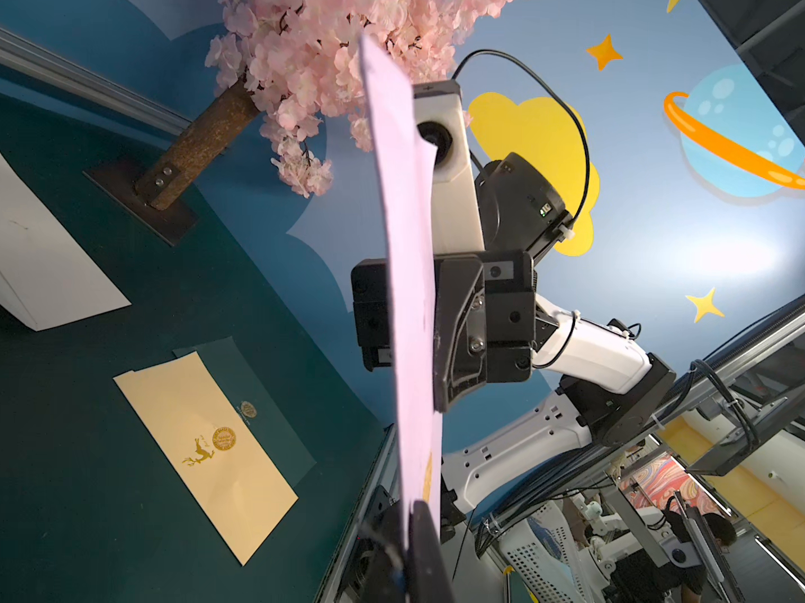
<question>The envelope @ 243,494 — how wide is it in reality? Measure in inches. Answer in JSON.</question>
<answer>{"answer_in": 3.8}</answer>
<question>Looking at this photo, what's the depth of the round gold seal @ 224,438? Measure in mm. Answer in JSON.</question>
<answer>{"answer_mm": 442}</answer>
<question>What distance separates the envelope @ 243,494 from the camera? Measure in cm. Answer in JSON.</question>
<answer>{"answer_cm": 41.8}</answer>
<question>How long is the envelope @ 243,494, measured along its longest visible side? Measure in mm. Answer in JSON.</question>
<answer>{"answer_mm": 214}</answer>
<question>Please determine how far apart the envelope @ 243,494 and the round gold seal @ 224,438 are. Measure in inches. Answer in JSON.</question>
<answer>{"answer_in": 2.5}</answer>
